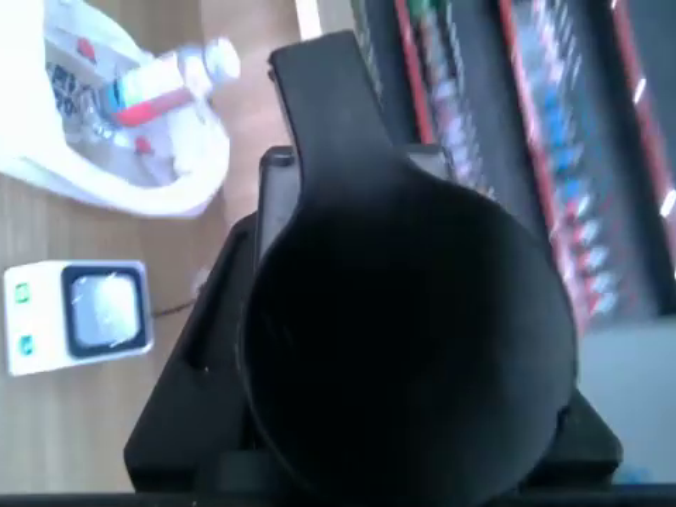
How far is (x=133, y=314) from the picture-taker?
467mm

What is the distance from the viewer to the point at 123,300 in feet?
1.50

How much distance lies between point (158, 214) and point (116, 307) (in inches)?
5.78

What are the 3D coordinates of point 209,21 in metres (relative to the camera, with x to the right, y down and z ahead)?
(-0.209, -0.375, 0.719)

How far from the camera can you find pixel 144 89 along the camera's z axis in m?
0.50

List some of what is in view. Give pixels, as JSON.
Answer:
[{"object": "black package", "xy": [396, 324]}, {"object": "scanner", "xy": [79, 316]}]

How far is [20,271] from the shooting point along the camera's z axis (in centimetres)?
38.1

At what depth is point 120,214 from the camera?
0.52 m

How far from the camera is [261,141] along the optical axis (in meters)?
0.69

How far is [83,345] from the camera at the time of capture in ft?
1.35

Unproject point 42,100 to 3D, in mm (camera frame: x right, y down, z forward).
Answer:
(-252, -131, 366)

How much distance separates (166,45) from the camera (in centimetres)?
63.7
